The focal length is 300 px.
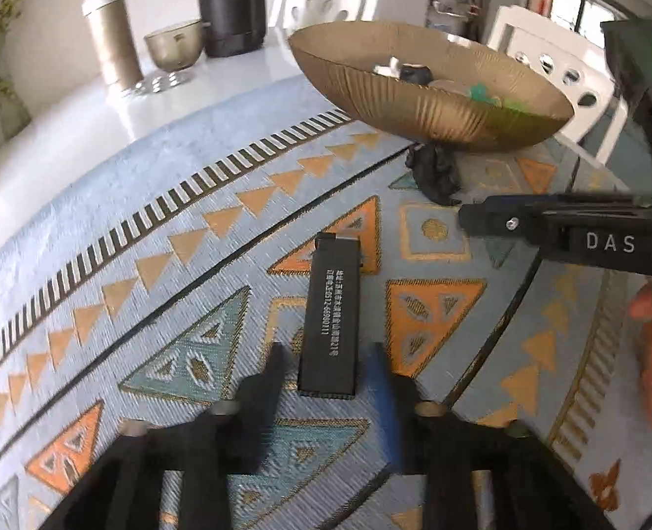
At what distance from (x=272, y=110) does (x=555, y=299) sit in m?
0.280

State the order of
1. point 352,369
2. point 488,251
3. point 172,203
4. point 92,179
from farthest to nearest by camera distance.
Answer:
1. point 92,179
2. point 172,203
3. point 488,251
4. point 352,369

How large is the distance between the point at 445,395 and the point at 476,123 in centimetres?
15.0

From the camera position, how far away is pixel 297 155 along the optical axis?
214 millimetres

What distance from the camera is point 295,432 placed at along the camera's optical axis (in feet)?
0.357

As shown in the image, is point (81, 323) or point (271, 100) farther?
point (271, 100)

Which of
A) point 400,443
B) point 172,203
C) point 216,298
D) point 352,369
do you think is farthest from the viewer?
point 172,203

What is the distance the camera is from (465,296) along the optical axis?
146 millimetres

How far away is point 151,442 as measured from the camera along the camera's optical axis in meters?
0.056

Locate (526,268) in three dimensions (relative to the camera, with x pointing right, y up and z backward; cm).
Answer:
(12.4, -0.2, -15.7)

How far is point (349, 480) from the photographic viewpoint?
0.318 ft

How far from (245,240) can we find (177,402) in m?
0.093

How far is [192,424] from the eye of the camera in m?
0.065

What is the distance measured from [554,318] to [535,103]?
0.766 feet

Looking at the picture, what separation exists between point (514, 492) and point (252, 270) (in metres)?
0.145

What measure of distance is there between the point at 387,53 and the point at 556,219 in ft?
1.068

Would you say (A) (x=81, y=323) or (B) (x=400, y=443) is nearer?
(B) (x=400, y=443)

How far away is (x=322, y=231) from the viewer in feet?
0.558

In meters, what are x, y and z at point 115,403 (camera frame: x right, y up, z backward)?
(-0.101, -0.066, -0.108)

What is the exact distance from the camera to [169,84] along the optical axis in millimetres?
340

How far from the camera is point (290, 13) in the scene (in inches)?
24.73

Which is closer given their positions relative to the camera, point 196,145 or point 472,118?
point 472,118

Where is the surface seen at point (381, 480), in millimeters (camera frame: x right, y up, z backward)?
(22, -85, -96)
